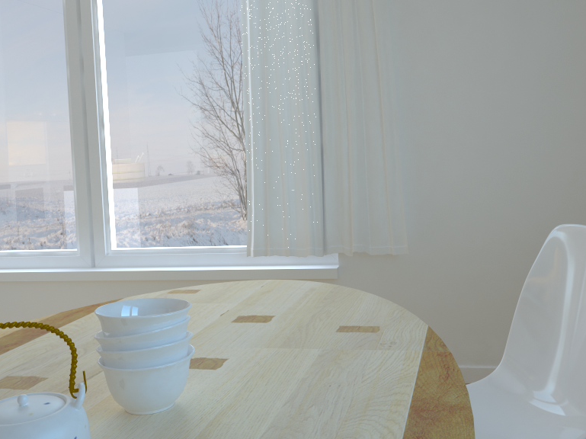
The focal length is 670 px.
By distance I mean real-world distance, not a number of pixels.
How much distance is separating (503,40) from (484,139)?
1.51 ft

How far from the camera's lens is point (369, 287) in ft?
10.7

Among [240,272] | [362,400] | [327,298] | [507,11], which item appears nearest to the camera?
[362,400]

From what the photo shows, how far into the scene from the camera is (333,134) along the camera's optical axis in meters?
3.15

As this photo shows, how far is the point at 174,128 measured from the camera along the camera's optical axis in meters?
3.53

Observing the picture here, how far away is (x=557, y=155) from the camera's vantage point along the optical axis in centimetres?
298

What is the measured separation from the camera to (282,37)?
3.15 meters

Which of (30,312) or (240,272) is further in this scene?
(30,312)

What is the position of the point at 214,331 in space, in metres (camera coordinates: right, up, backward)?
(-0.17, -0.25, -1.53)

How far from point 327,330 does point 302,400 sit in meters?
0.40

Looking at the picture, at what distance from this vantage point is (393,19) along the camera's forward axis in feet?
10.1

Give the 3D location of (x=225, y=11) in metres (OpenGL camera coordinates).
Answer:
(-0.35, 1.07, -3.39)

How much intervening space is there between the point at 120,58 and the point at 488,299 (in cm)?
224

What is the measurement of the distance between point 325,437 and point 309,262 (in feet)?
8.00

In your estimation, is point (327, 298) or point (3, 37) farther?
point (3, 37)

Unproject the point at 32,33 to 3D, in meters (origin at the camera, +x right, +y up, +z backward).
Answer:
(-1.45, 1.03, -3.68)

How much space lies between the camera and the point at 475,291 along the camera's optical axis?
3.14m

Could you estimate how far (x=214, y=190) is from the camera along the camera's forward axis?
11.5 feet

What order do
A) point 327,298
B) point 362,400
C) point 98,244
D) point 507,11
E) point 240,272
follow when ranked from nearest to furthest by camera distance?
point 362,400 < point 327,298 < point 507,11 < point 240,272 < point 98,244

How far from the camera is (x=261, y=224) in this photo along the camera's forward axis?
3.28 m

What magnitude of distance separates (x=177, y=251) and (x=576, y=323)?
235 cm

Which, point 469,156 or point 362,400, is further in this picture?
point 469,156

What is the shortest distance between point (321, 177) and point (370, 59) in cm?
60
